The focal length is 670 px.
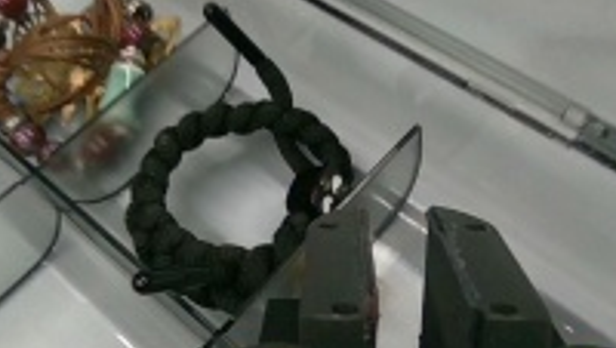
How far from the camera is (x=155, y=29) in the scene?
7.10 inches

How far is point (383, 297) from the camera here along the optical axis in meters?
0.145

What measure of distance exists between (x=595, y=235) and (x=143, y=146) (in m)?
0.108

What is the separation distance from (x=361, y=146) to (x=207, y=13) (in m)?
0.048

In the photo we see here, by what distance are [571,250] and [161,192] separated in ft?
0.297

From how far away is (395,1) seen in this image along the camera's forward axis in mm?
196

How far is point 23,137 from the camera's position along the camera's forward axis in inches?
6.25

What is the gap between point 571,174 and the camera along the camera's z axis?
15.6cm

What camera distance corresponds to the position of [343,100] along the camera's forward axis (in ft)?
0.577

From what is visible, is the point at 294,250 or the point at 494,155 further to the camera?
the point at 494,155

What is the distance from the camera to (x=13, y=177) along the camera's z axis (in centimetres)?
17.6

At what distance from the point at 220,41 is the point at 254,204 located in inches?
1.60

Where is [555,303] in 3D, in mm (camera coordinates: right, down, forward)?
(53, 28, 138)

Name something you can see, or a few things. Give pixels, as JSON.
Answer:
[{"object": "black braided bracelet", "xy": [229, 192]}, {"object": "beaded brown cord bracelet", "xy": [60, 66]}]

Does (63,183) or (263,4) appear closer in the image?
(63,183)

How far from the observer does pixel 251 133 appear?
162 millimetres

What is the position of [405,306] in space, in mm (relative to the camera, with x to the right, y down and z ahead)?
(21, 29, 143)

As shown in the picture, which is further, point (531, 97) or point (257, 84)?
point (257, 84)
